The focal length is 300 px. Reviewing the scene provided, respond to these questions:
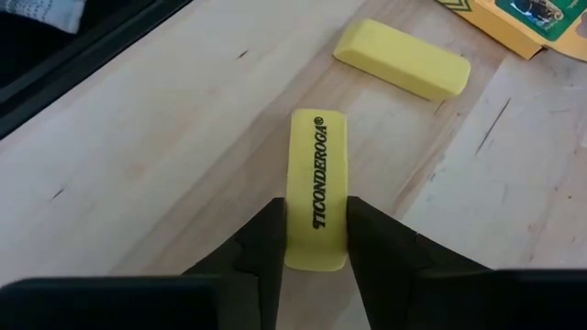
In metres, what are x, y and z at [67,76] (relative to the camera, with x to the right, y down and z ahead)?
(-0.097, -0.037, 0.128)

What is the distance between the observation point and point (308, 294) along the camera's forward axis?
4.05 inches

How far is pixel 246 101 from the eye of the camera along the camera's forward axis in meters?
0.13

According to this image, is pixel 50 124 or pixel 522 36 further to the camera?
pixel 522 36

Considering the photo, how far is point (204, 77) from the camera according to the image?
0.434 ft

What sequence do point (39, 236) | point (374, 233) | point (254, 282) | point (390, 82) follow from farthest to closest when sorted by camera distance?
point (390, 82), point (39, 236), point (374, 233), point (254, 282)

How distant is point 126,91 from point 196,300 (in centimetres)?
11.9

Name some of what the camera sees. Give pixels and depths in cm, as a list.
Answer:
- yellow eraser (315, 191): 10.3 cm

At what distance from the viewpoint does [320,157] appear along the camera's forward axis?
10.8cm

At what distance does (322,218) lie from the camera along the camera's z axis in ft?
0.33

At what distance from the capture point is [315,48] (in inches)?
5.58

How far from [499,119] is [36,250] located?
191 millimetres

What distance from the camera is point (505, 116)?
0.13m

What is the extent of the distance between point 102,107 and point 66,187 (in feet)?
0.12

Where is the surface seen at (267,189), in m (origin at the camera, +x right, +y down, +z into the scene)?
(-0.010, 0.010, 0.115)

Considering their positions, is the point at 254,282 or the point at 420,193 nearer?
the point at 254,282

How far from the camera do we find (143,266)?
10.3 cm

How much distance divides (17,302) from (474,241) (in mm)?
129
